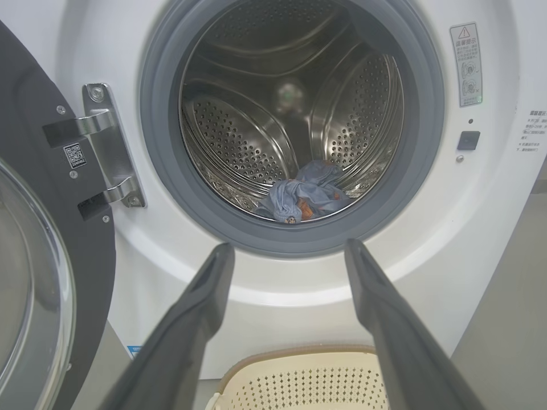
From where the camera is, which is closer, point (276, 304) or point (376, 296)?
point (376, 296)

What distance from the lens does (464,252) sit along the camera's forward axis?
34.1 cm

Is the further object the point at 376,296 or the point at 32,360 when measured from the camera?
the point at 32,360

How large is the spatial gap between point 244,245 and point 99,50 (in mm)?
255

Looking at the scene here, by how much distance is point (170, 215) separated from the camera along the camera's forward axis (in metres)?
0.347

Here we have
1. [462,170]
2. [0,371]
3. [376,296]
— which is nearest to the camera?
[376,296]

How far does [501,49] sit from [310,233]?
29.0 cm

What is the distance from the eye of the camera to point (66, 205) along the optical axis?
248 millimetres

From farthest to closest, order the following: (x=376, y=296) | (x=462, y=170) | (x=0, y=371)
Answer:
(x=462, y=170), (x=0, y=371), (x=376, y=296)

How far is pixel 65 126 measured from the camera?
0.791 feet

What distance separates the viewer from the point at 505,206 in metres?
0.304

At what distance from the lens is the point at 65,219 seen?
248 mm

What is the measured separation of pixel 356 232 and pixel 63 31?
36.0 centimetres

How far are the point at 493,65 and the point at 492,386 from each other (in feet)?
1.747

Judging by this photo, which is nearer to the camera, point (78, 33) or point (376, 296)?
point (376, 296)

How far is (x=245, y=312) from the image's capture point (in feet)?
1.327

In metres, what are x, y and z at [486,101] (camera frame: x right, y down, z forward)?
(0.221, -0.107, 0.262)

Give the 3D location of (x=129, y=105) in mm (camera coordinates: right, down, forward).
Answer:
(-142, -99, 281)

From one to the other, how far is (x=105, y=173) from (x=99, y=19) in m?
0.139

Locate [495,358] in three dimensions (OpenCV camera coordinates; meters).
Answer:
(0.426, 0.297, 0.490)

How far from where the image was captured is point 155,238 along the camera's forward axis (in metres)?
0.361

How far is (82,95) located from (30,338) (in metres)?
0.216

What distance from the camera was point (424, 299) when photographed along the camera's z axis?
15.17 inches
